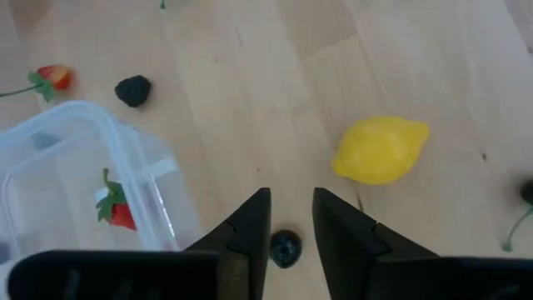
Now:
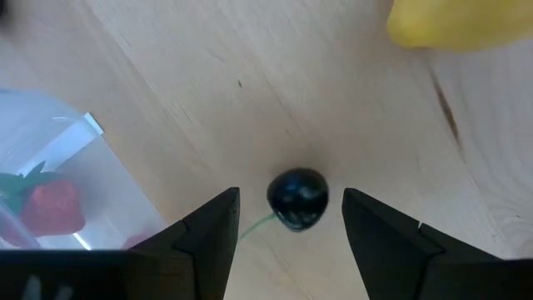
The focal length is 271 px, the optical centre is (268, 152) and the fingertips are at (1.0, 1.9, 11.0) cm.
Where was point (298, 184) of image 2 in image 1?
[286, 239]
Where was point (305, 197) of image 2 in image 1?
[288, 248]
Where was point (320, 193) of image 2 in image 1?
[297, 247]
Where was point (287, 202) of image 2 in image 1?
[278, 248]
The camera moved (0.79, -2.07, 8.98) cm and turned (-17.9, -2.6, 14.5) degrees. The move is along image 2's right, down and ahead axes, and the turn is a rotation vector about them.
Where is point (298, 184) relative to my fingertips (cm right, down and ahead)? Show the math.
In image 1: (286, 239)
Lens distortion: small
With the camera's turn undone = (286, 239) rotated by (17.9, 2.6, -14.5) degrees = (307, 144)
Parallax in y = 144 - 184 = -40 px
Pixels from centre = 144 - 152 = -8 px
Depth = (focal length · move down - pixels from centre · move ahead) / parallax = (271 · (-2.07) - (-8) · 8.98) / (-40) = (-560.97 - (-71.84)) / (-40) = -489.13 / (-40) = 12.2 cm
Right of the camera = (x - centre x) · depth / focal length = (298 - 268) · 12.2 / 271 = 1.4 cm
Down from the camera = (y - centre y) · depth / focal length = (184 - 152) · 12.2 / 271 = 1.4 cm
From the fingertips = (right, down, depth) - fingertips = (1.4, 1.4, 12.2) - (1.0, 1.9, 11.0) = (0.4, -0.5, 1.2) cm
Between the fingers? maybe
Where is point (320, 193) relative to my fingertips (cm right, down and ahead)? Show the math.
In image 1: (297, 247)
Lens distortion: small
With the camera's turn undone = (297, 247) rotated by (17.9, 2.6, -14.5) degrees = (319, 149)
Parallax in y = 149 - 193 = -44 px
Pixels from centre = 149 - 152 = -3 px
Depth = (focal length · move down - pixels from centre · move ahead) / parallax = (271 · (-2.07) - (-3) · 8.98) / (-44) = (-560.97 - (-26.94)) / (-44) = -534.03 / (-44) = 12.1 cm
Right of the camera = (x - centre x) · depth / focal length = (320 - 268) · 12.1 / 271 = 2.3 cm
Down from the camera = (y - centre y) · depth / focal length = (193 - 152) · 12.1 / 271 = 1.8 cm
From the fingertips = (right, down, depth) - fingertips = (2.3, 1.8, 12.1) - (1.0, 1.9, 11.0) = (1.3, -0.1, 1.1) cm
Between the fingers? maybe
